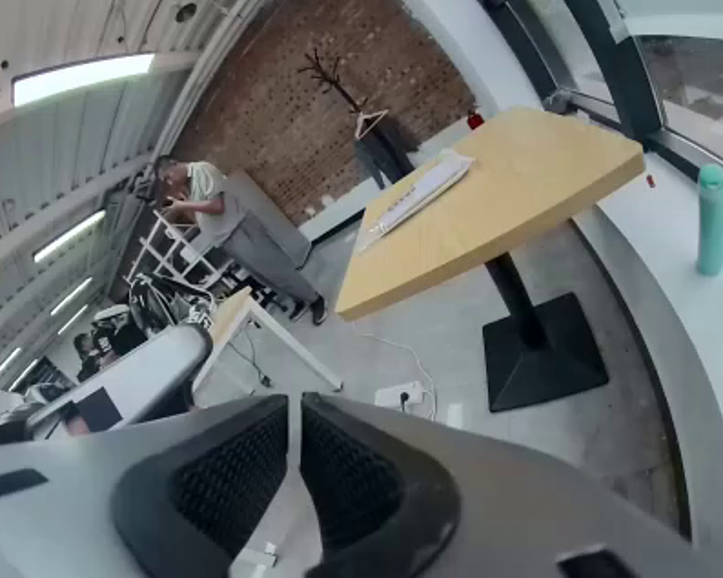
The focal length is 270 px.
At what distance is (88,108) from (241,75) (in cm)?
170.4

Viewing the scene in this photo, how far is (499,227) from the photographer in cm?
43.5

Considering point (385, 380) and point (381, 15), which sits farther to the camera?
point (381, 15)

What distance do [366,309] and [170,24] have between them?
311.1cm

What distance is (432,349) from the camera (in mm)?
1384

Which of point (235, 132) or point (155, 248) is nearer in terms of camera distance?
point (235, 132)

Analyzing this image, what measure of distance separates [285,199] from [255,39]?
1.971m

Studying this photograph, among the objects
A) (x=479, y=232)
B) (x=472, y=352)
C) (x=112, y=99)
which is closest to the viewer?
(x=479, y=232)

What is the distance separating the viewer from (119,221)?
3.508 m

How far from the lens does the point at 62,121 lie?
49.54 inches

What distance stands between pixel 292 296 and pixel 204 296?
88.2 centimetres

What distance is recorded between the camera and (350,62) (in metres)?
2.211

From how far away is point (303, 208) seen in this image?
11.322 ft

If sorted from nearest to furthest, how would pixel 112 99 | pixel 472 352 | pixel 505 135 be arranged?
pixel 505 135 < pixel 472 352 < pixel 112 99

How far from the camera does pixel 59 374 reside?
124.40 inches

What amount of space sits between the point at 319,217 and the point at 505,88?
2585 millimetres

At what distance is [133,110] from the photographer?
207.9 centimetres

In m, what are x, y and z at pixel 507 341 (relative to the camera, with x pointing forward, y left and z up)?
(1.105, -0.592, -0.217)

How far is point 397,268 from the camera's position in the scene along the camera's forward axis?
55.5cm

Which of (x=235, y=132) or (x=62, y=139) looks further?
(x=235, y=132)

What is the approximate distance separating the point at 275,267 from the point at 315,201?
5.570 feet

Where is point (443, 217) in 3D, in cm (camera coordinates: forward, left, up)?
(57.3, -17.5, 14.5)

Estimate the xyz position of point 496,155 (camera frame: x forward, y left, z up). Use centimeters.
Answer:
(60.2, -33.0, 30.2)
